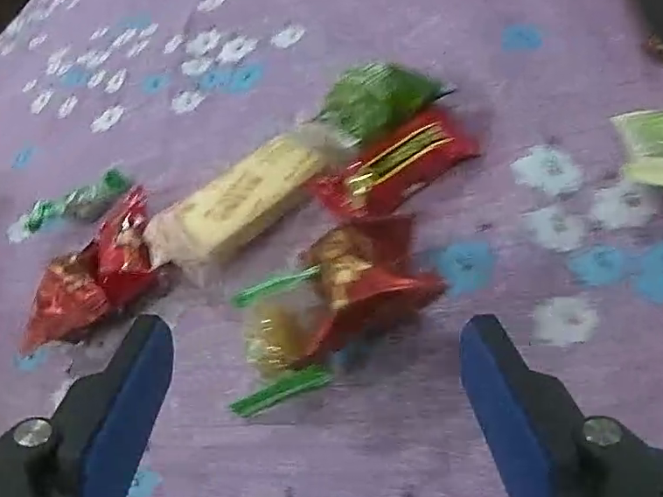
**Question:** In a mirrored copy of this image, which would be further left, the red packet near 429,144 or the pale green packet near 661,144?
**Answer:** the pale green packet

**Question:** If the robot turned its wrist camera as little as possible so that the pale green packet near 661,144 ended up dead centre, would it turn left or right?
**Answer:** right

